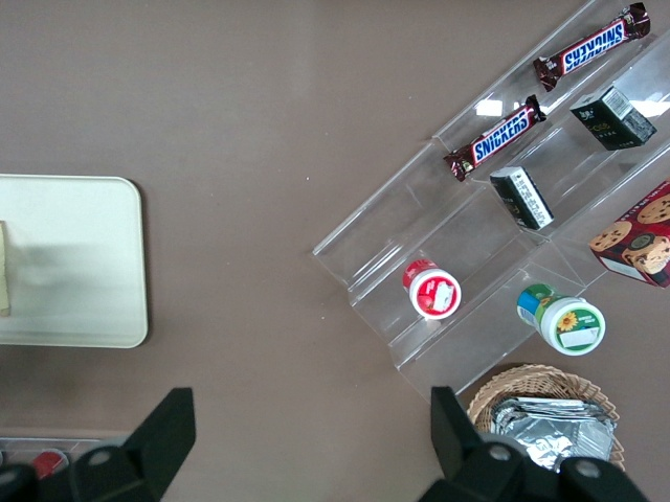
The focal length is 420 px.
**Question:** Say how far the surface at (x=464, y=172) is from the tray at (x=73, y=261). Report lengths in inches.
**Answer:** 22.4 in

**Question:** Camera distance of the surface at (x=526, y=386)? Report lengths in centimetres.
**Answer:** 61.1 cm

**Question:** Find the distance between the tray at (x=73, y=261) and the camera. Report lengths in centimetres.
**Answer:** 61.7 cm

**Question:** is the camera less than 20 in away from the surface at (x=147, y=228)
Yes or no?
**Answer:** no

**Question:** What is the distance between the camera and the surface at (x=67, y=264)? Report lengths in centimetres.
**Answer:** 61.9 cm

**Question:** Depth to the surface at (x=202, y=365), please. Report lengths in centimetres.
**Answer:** 63.9 cm

